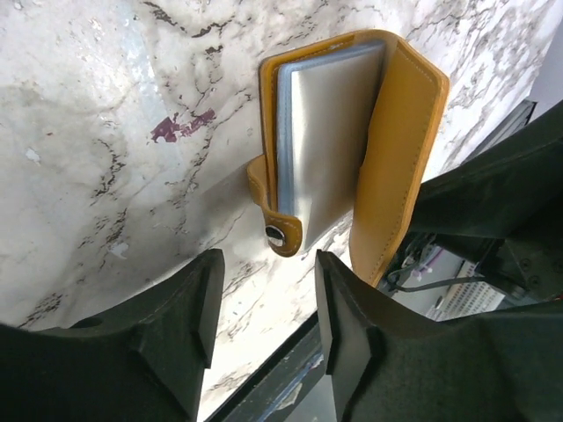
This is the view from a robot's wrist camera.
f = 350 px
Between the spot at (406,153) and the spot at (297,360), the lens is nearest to the spot at (406,153).
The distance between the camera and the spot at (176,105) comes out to 11.5 centimetres.
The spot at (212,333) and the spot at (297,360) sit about 22.4 centimetres from each other.
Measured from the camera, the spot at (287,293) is 24.2 centimetres away.
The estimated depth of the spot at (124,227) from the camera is 12.2 centimetres.
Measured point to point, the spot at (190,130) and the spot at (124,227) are 4.2 centimetres apart.
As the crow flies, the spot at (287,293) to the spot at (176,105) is 16.0 centimetres.
